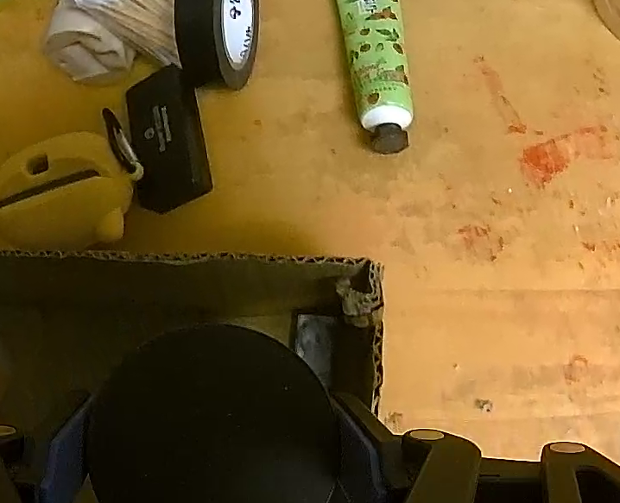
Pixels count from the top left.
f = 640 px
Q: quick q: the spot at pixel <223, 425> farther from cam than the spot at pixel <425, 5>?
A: No.
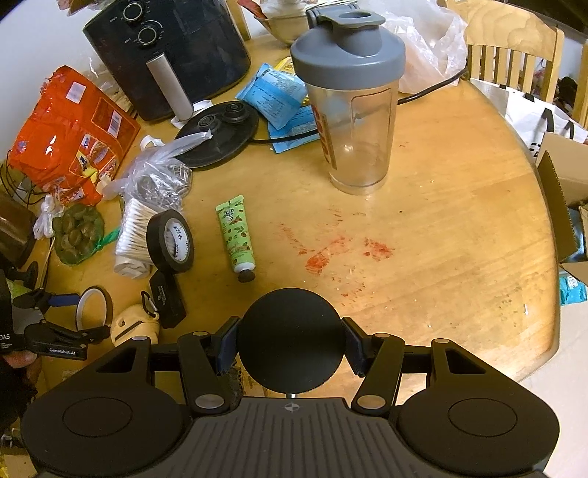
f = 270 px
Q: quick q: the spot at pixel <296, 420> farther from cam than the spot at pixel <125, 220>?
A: No.
